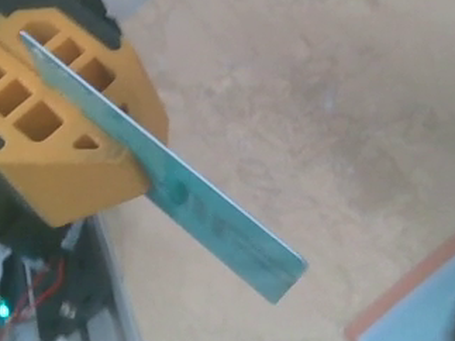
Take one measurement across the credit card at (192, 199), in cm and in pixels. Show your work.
Real size ≈ 8.9 cm
Endpoints: (34, 65), (291, 284)
Size in pixels = √((291 − 34)² + (284 − 65)²) = 338 px
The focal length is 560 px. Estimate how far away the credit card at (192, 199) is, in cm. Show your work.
Distance from the camera = focal length × real size ÷ size in pixels = 560 × 8.9 ÷ 338 = 14.7 cm
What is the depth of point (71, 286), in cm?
45.2
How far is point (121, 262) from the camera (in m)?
0.451
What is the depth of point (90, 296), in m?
0.434
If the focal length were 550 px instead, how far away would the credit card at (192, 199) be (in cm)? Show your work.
Distance from the camera = focal length × real size ÷ size in pixels = 550 × 8.9 ÷ 338 = 14.5 cm
